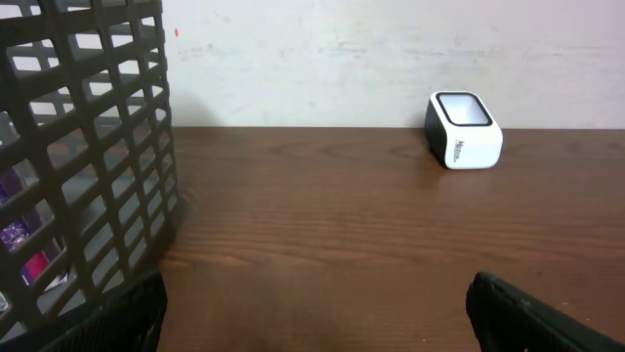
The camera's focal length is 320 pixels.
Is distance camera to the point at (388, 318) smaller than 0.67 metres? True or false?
true
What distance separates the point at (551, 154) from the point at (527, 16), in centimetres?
Approximately 23.5 centimetres.
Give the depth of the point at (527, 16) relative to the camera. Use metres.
About 0.522 metres from the camera.
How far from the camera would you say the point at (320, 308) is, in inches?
I'd say 10.9 inches.
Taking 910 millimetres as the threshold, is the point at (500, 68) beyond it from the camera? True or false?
false
